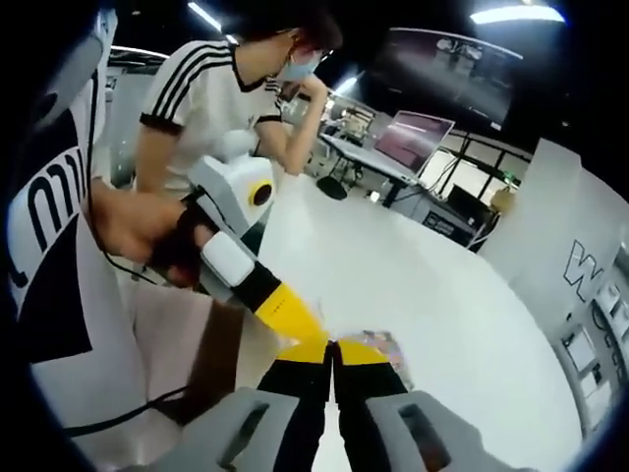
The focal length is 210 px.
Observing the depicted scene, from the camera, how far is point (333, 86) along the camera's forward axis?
4.106 m

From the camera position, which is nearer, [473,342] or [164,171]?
[473,342]

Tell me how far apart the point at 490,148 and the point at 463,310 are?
427.3 centimetres

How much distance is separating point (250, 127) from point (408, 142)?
52.0 cm

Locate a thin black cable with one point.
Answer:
(129, 418)

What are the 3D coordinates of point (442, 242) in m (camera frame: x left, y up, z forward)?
(-0.444, 0.009, 0.702)

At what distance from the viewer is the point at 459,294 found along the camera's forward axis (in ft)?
1.284

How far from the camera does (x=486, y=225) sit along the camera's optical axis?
2.072 metres

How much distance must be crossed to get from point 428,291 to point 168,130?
564 millimetres

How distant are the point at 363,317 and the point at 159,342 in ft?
0.946

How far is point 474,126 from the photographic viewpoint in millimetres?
2916

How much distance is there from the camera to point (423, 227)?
0.716 metres

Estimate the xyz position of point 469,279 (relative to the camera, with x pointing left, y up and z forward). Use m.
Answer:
(-0.428, -0.104, 0.508)

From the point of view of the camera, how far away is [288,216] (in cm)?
34.5

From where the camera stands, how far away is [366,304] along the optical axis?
245mm

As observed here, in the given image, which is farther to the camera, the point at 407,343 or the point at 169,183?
the point at 169,183

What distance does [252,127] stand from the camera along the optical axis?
478 mm

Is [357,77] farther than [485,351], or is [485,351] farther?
[357,77]
